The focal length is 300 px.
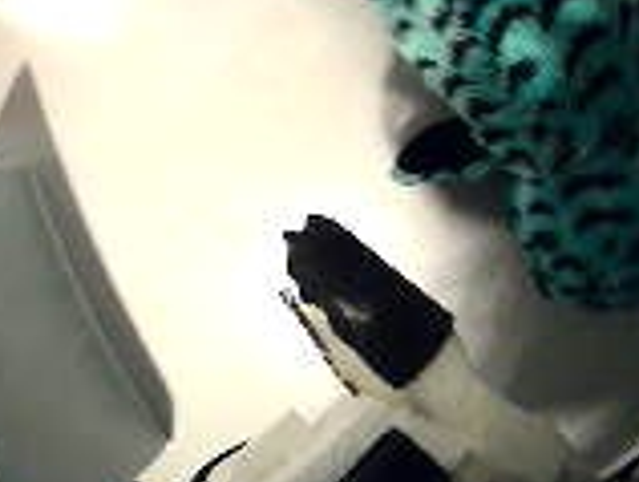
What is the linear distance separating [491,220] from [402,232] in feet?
0.130

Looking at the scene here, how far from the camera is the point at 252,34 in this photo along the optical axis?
0.402 ft

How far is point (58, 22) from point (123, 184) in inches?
6.24

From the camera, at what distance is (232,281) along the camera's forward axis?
7.00 inches

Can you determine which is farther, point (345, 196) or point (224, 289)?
point (224, 289)

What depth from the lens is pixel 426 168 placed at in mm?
122

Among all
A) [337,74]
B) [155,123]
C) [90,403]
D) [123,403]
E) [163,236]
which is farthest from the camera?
[123,403]

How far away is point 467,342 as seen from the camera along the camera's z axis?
15.5 centimetres

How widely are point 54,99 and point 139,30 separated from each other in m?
0.119

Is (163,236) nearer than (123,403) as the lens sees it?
Yes

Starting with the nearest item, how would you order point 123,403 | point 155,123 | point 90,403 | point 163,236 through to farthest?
point 155,123
point 163,236
point 90,403
point 123,403

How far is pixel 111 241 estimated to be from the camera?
0.200 m

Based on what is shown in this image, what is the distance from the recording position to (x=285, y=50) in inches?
4.85

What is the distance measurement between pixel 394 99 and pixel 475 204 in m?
0.056

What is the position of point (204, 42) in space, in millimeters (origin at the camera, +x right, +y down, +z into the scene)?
(-56, -103, 129)

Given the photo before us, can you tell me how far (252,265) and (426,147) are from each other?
0.106 metres

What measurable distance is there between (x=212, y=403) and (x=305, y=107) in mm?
227

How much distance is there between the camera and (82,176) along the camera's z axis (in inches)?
7.34

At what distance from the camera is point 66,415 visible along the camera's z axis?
7.30 inches

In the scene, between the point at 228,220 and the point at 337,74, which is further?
the point at 228,220

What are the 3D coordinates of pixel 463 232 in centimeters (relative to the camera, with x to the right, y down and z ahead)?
(6.4, -0.1, 13.6)

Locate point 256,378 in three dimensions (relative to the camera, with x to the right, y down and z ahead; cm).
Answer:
(-3.7, 9.4, 20.1)

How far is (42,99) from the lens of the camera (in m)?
0.173
